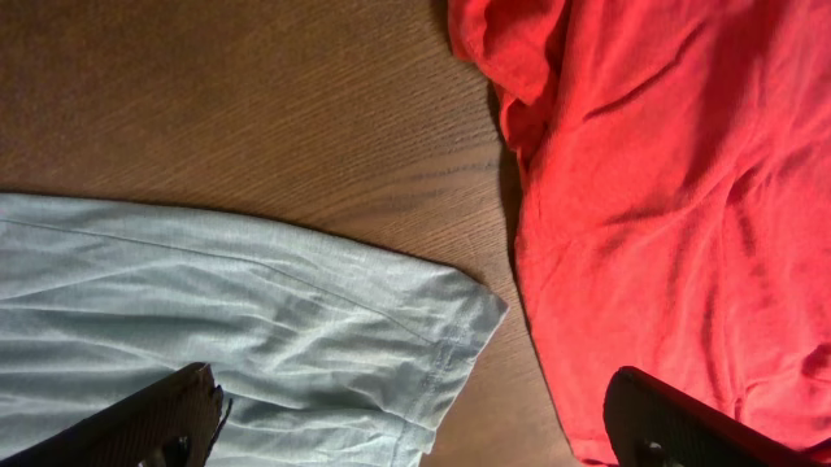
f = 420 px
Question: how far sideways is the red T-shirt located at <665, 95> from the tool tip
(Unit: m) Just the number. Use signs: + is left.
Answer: -0.125

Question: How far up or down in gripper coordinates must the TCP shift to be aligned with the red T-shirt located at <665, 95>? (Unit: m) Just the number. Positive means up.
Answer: 0.047

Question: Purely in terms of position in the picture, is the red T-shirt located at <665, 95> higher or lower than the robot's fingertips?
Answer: higher

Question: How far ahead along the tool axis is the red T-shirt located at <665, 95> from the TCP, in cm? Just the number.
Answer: 14.6

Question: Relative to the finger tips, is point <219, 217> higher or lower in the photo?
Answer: higher

